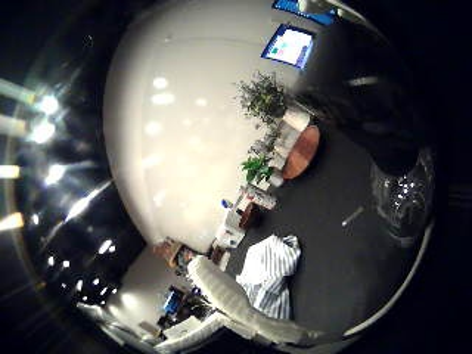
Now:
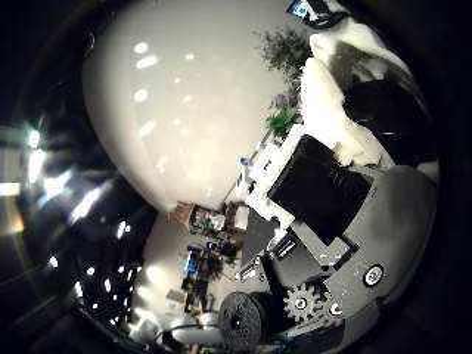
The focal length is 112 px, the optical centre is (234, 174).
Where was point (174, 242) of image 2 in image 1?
[156, 278]
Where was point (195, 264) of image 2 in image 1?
[175, 306]
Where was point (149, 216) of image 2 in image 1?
[136, 244]
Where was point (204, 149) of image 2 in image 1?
[194, 189]
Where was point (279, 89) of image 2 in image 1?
[257, 135]
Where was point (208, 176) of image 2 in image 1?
[196, 216]
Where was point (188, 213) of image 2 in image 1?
[173, 250]
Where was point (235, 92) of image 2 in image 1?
[222, 139]
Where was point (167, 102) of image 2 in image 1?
[167, 140]
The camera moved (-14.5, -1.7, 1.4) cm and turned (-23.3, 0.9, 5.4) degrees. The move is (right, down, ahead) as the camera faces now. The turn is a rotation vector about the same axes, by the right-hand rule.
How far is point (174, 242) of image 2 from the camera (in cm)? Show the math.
In image 1: (156, 278)
Lens distortion: too large to triangulate
Estimated depth ≈ 495.8 cm
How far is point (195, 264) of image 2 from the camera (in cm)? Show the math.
In image 1: (175, 306)
Lens distortion: too large to triangulate
Estimated depth ≈ 409.6 cm
